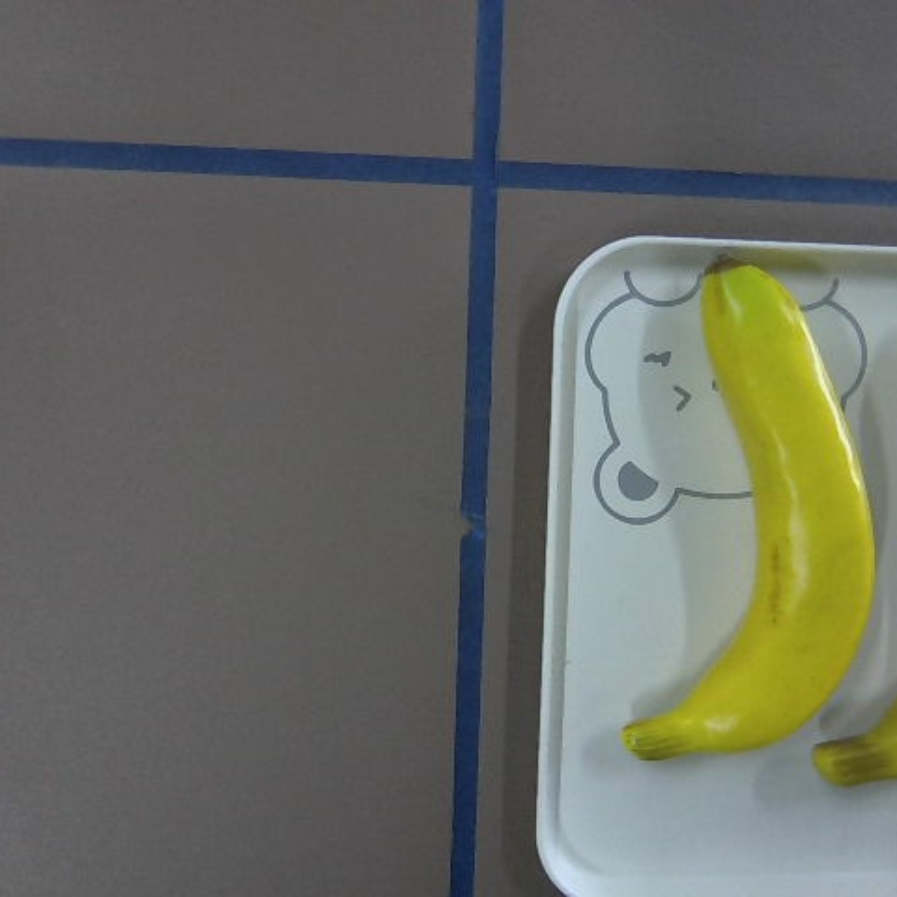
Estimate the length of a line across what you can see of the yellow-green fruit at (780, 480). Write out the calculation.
True size: about 16.0 cm
Opposite edges: (732, 751), (807, 329)
Size in pixels = sqrt((807 - 732)^2 + (751 - 329)^2) = 429 px
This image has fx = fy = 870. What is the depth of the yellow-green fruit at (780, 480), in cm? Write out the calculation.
Depth = focal length * true size / size in pixels = 870 * 16.0 / 429 = 32.4 cm
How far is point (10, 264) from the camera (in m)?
0.323
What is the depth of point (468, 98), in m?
0.329
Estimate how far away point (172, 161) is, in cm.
32.4
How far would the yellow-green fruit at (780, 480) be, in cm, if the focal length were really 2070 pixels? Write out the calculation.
Depth = focal length * true size / size in pixels = 2070 * 16.0 / 429 = 77.2 cm
